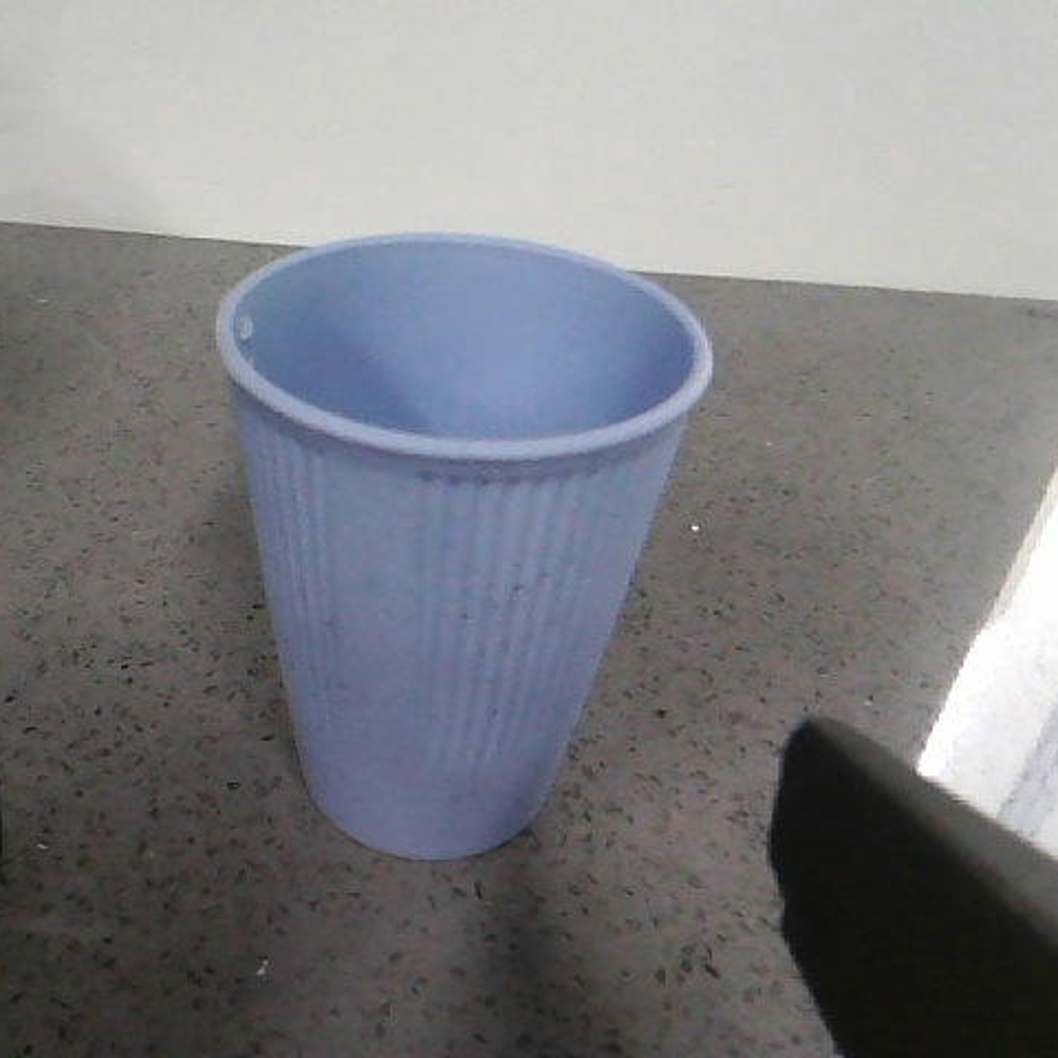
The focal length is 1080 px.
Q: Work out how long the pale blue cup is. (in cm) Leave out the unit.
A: 11.4
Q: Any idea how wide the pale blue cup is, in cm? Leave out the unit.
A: 6.7
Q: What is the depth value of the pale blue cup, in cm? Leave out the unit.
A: 15.6
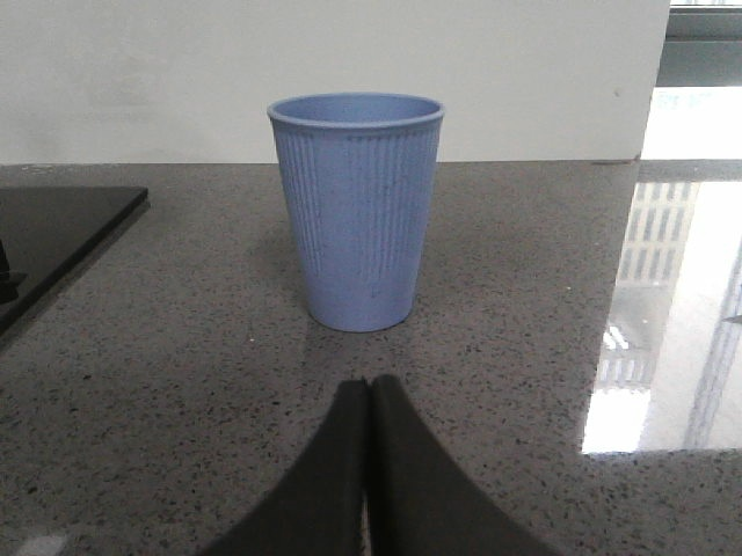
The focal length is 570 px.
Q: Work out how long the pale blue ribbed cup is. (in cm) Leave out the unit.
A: 12.4
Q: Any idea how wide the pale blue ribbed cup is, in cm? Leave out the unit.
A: 6.5
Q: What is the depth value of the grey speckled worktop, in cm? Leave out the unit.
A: 27.6
